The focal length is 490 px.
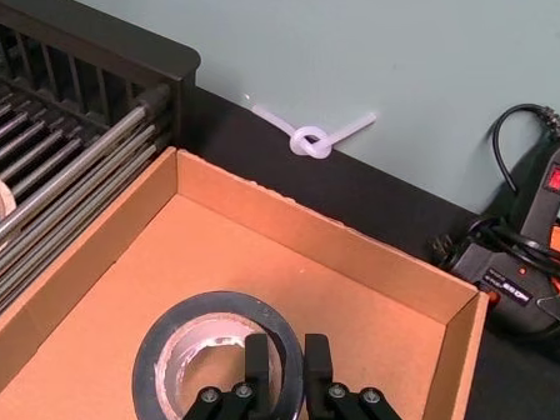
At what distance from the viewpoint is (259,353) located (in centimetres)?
16.7

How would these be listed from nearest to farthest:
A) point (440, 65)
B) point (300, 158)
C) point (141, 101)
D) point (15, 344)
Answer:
point (15, 344) < point (141, 101) < point (440, 65) < point (300, 158)

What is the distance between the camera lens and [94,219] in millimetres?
267

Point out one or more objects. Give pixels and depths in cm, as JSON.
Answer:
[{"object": "glue gun", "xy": [535, 254], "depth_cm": 26.9}]

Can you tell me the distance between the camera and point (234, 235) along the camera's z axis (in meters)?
0.31

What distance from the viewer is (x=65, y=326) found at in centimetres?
25.9

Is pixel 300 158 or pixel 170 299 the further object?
pixel 300 158

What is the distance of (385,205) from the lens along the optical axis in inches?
13.56

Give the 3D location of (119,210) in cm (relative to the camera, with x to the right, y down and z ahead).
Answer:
(-8.9, 0.0, 27.0)

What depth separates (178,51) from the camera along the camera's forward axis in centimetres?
28.2

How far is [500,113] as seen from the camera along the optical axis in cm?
29.1

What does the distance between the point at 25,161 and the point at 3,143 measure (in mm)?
32

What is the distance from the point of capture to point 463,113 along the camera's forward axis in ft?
0.99

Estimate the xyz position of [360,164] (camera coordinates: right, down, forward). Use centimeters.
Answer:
(6.0, -3.4, 36.8)

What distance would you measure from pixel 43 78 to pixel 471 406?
1.135ft

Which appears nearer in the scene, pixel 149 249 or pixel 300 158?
pixel 149 249

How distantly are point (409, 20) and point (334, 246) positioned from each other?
13.7 cm

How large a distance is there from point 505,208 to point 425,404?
14.3 cm
